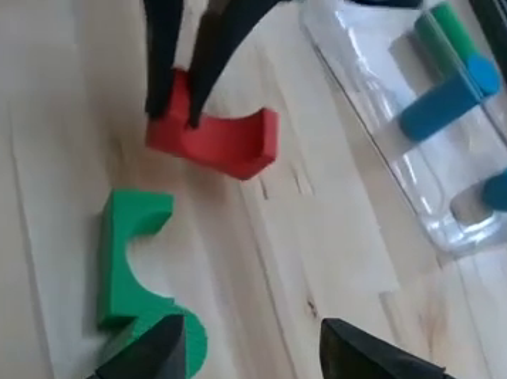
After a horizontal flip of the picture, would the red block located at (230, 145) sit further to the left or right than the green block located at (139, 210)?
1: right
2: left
2
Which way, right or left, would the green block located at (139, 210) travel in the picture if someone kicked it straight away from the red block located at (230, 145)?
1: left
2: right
1
